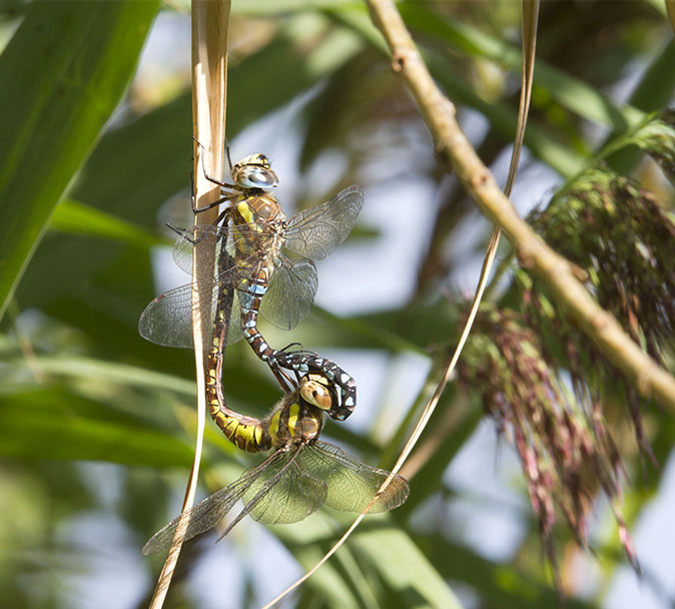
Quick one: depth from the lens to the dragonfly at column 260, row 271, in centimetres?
Around 21.5 centimetres
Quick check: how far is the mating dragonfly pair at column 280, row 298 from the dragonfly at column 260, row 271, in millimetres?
Around 9 millimetres
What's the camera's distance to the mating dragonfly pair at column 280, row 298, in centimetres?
Around 22.2 centimetres
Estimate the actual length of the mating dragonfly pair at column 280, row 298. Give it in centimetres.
Around 6.4 centimetres
